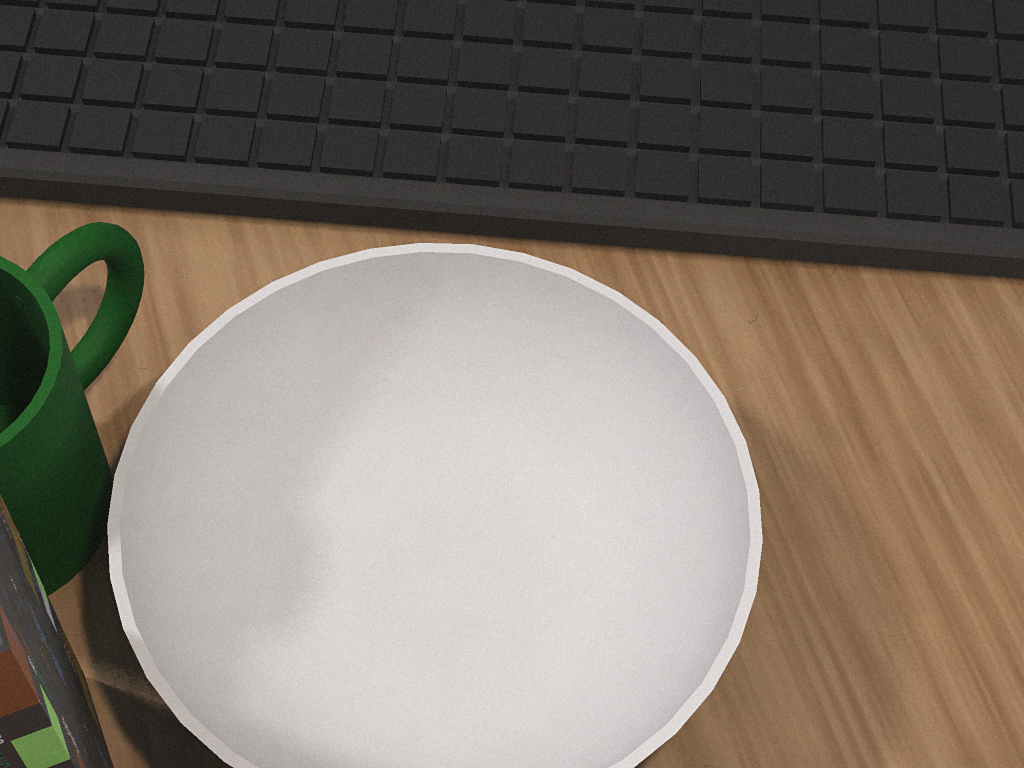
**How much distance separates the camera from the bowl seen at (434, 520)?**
Close to 18.9 in.

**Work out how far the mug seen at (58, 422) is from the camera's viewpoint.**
I'd say 16.7 in.

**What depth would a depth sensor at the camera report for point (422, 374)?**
19.4 in.

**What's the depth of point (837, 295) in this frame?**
About 20.8 in.

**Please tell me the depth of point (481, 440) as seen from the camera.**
I'd say 19.4 in.

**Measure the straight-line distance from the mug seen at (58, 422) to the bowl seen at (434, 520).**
~4.3 in

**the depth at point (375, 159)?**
Close to 20.9 in.

